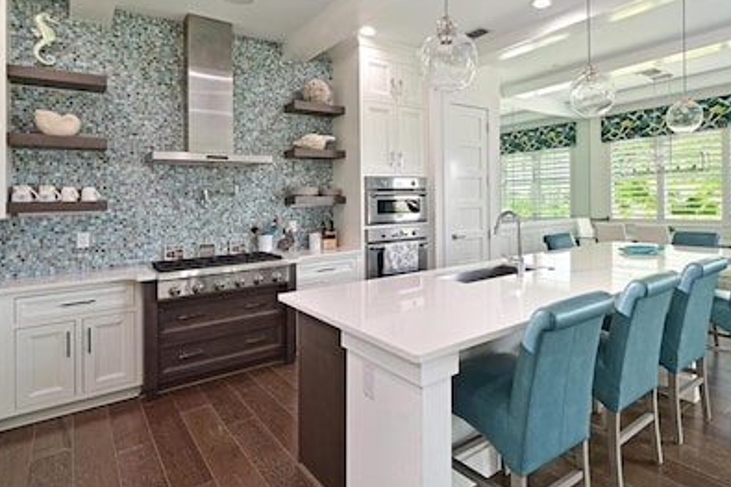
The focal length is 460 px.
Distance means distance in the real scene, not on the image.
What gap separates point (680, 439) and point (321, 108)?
3.76m

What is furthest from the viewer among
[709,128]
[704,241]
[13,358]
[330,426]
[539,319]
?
[709,128]

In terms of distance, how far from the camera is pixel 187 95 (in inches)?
157

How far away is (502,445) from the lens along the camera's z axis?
1639mm

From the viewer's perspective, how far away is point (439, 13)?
3510 millimetres

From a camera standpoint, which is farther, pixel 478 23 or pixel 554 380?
pixel 478 23

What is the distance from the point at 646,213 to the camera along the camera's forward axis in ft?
21.5

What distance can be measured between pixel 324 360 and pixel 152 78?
306 cm

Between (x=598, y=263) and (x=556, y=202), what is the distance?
18.3 ft

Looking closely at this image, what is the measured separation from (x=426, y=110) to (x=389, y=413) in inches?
137

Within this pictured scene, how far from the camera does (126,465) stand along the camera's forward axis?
2773 mm

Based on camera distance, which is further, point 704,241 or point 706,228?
point 706,228

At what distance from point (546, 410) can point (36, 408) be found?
3.12 meters

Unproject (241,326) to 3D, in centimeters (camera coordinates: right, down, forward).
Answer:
(-89, 60, 385)

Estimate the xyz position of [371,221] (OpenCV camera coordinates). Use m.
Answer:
(0.10, -0.23, 4.35)

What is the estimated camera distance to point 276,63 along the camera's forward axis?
14.8 feet

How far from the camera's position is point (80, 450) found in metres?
2.98

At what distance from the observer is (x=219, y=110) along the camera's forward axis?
4.08 meters

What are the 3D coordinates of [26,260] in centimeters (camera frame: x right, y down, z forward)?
(-227, 7, 371)

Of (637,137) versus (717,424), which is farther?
(637,137)

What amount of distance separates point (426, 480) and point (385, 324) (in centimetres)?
52

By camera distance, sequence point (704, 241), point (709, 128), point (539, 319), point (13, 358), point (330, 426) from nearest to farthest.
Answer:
1. point (539, 319)
2. point (330, 426)
3. point (13, 358)
4. point (704, 241)
5. point (709, 128)

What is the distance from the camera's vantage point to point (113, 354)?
3.53 meters
